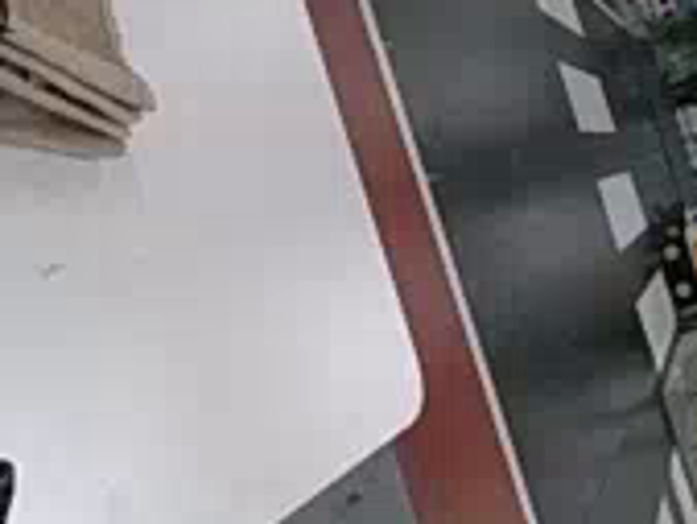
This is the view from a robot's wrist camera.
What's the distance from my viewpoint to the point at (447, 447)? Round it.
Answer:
approximately 2.8 m
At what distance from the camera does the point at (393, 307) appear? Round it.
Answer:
approximately 0.6 m
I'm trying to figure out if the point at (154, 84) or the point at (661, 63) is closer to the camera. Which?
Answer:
the point at (154, 84)
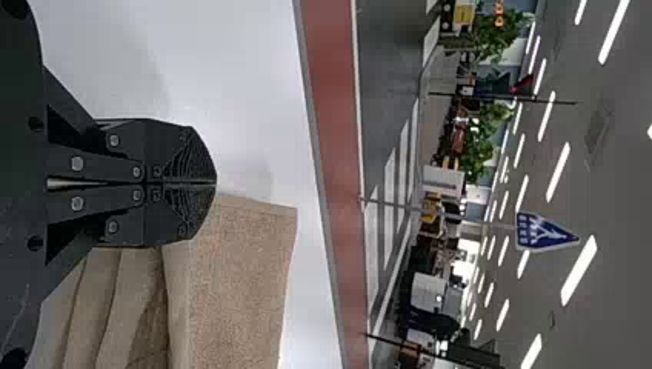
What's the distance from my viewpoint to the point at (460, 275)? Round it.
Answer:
approximately 10.5 m
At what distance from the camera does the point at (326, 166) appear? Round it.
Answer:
approximately 2.8 m
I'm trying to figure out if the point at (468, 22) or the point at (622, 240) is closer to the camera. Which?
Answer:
the point at (622, 240)
